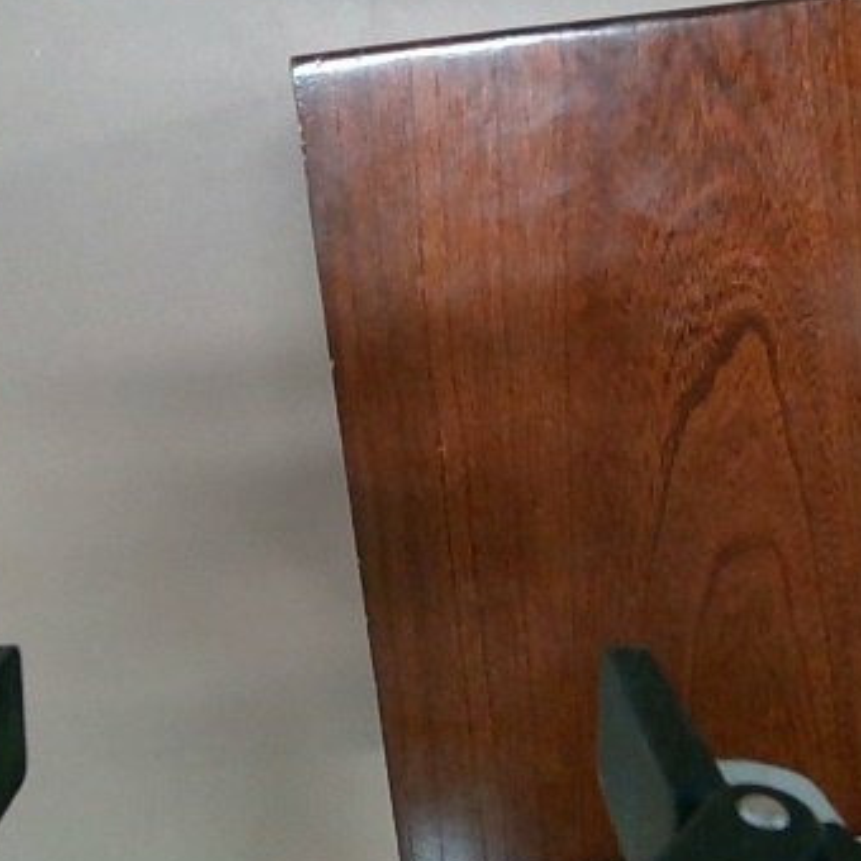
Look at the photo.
How far to the side of the end effector does the box at [669, 416] lie? -> 12.2 centimetres right
Range to the box at [669, 416]? -> ~37.3 centimetres
